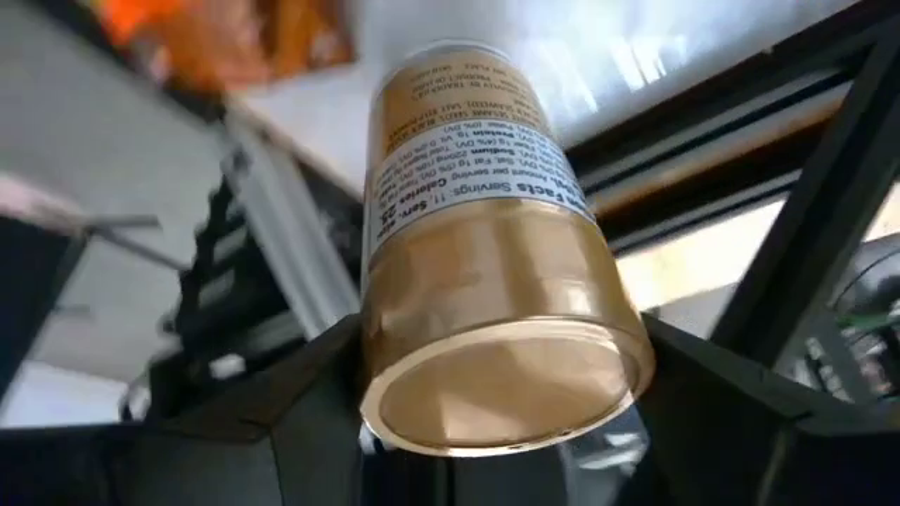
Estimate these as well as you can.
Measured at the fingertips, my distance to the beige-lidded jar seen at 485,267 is 3 cm.
